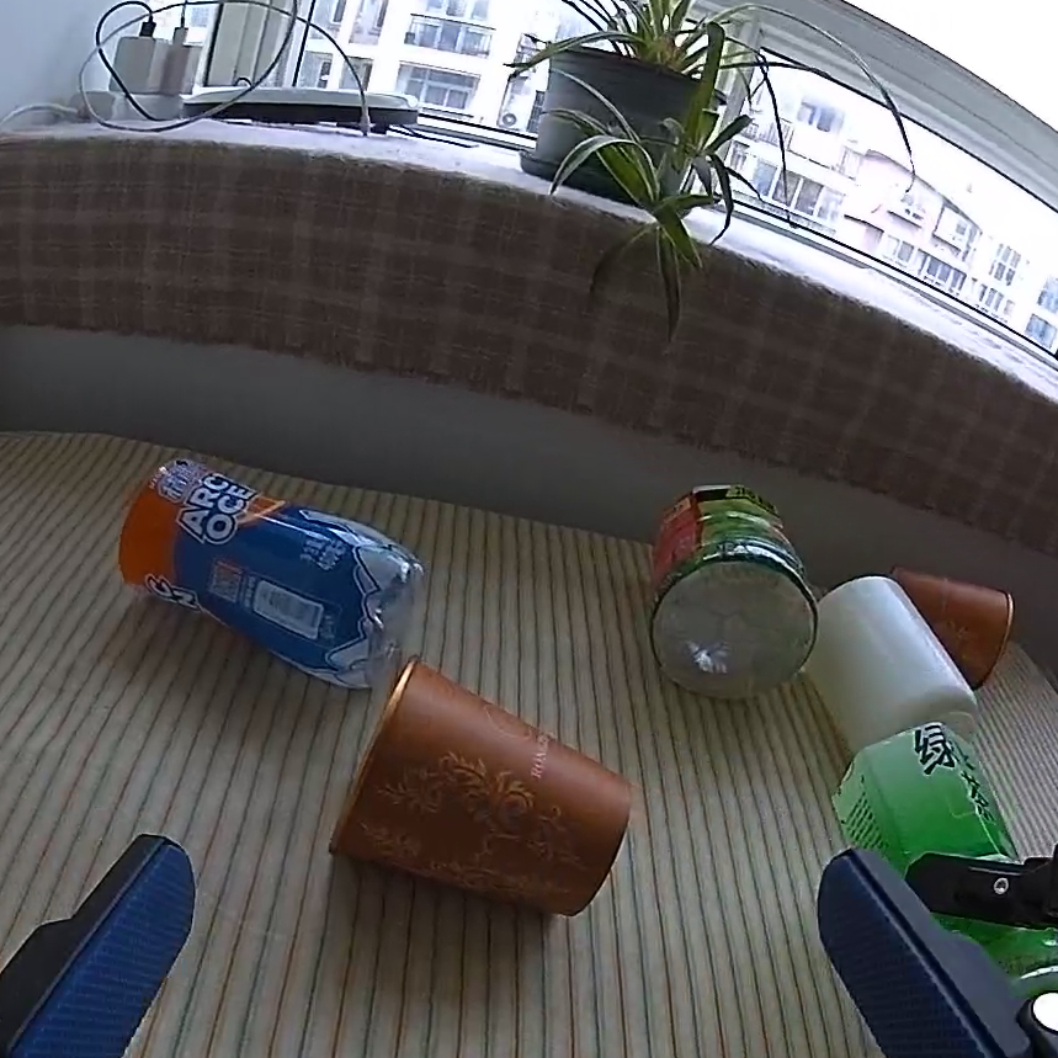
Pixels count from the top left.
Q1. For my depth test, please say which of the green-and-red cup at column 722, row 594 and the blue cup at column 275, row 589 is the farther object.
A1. Looks like the green-and-red cup.

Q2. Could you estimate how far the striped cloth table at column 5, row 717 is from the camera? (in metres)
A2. It's about 0.252 m away.

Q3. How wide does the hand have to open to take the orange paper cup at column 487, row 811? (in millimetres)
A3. About 57 mm across.

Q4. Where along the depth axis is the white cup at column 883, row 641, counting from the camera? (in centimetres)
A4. Estimated at 34.6 cm.

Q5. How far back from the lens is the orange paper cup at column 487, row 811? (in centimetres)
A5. 22.1 cm.

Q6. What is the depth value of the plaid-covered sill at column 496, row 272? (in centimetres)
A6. I'd estimate 41.7 cm.

